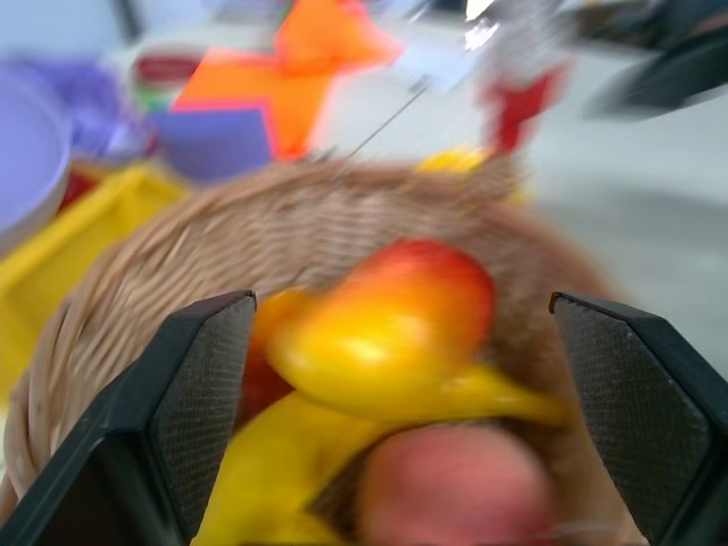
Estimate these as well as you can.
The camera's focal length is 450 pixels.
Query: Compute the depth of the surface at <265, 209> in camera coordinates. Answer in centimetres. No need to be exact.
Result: around 21 centimetres
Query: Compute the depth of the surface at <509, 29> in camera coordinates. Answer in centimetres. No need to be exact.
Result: around 14 centimetres
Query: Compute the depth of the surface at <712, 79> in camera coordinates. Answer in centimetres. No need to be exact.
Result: around 17 centimetres
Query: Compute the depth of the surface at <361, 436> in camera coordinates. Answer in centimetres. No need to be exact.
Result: around 16 centimetres
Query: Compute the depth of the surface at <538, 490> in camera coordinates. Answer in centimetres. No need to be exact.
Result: around 14 centimetres
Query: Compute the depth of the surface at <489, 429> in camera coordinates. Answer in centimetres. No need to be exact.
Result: around 17 centimetres
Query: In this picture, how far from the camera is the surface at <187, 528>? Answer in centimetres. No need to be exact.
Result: around 7 centimetres
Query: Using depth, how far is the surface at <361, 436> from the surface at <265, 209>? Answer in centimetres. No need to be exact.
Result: around 11 centimetres
